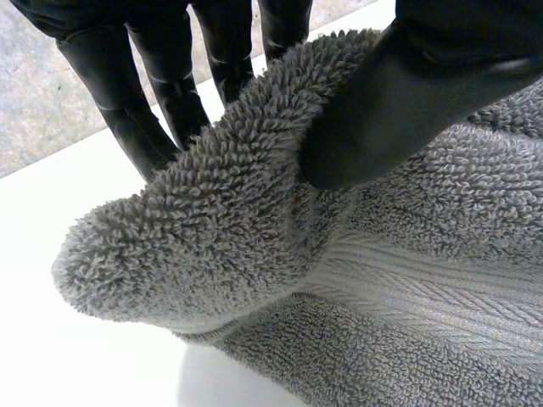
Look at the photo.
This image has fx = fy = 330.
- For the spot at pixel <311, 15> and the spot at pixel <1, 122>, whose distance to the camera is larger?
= spot at pixel <311, 15>
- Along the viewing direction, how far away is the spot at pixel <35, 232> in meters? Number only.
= 0.434
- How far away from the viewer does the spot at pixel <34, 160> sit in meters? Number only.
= 0.636
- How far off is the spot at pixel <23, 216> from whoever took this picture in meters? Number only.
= 0.481
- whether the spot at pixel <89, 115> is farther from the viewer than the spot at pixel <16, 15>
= yes
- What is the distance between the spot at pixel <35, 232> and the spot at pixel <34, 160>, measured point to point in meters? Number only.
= 0.278
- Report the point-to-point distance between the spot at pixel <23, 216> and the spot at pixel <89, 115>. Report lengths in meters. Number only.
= 0.256
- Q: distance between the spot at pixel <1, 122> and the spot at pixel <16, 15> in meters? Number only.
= 0.181
